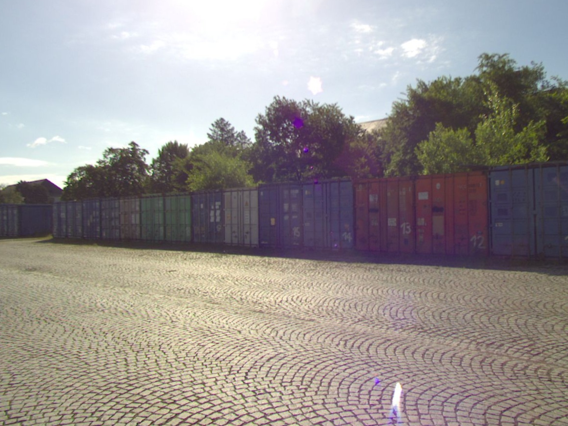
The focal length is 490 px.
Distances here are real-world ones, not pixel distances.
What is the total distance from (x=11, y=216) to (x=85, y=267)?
29.7 metres

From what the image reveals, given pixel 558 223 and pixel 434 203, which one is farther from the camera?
pixel 434 203

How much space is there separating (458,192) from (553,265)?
333 centimetres

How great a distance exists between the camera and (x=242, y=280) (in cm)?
1194

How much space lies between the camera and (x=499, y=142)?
62.9 feet

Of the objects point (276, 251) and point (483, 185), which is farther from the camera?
point (276, 251)

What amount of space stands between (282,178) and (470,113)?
57.8ft

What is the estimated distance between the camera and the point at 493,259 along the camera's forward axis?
13.4 meters

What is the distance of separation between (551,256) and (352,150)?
4150cm

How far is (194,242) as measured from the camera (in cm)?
2404

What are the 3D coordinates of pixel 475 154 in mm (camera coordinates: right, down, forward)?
(7699, -2278, 18990)

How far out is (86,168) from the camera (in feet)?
265

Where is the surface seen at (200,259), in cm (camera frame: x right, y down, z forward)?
(-299, 166, 1798)

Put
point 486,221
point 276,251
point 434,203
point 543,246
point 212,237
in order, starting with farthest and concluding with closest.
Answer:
point 212,237 → point 276,251 → point 434,203 → point 486,221 → point 543,246

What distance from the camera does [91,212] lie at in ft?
105

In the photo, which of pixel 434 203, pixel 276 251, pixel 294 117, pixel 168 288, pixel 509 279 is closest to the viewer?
pixel 509 279

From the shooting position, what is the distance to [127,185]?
79.7m

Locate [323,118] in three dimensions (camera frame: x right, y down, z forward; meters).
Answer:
(3.79, -8.67, 46.00)

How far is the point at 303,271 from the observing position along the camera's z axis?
13.1 metres

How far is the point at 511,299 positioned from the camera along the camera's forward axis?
8.03 m

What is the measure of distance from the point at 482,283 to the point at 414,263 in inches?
175

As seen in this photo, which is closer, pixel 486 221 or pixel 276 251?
pixel 486 221

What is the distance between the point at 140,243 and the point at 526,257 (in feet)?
68.2
